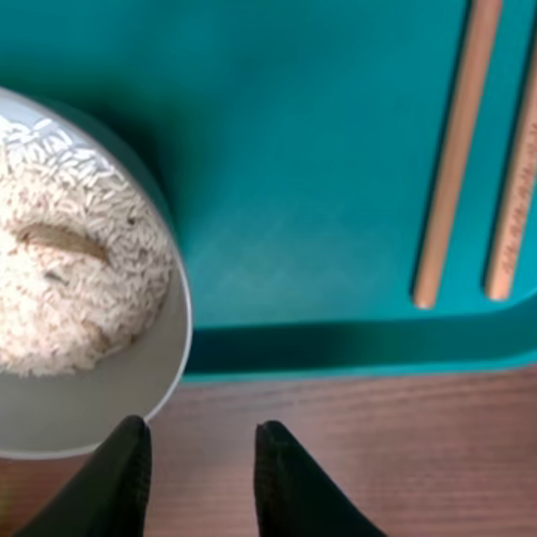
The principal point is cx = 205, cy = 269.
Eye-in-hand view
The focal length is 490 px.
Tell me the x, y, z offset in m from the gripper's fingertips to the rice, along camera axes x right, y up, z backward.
[-0.055, 0.022, -0.071]
